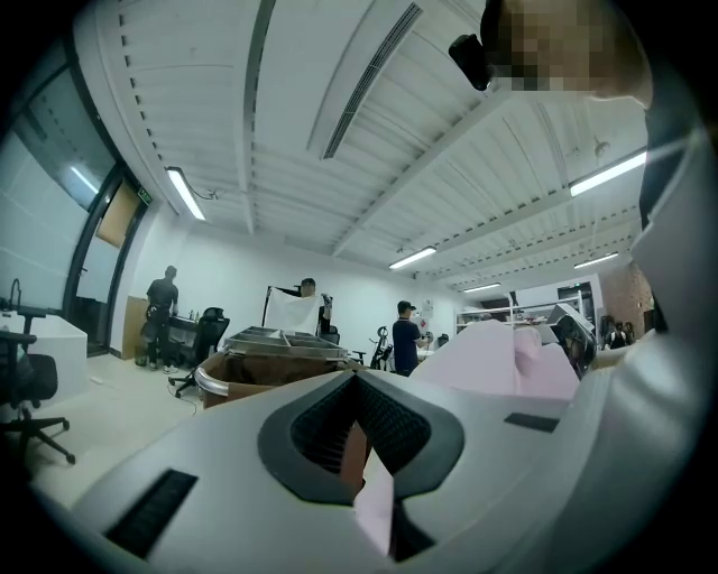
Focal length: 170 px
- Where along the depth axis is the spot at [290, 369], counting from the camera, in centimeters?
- 51.0 cm
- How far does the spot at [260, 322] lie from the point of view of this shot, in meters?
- 3.009 m
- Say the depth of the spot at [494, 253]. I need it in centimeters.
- 317.4 cm
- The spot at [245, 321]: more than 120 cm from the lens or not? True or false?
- true
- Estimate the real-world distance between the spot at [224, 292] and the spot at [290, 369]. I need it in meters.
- 3.191 m
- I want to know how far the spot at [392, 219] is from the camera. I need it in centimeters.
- 271.7 cm
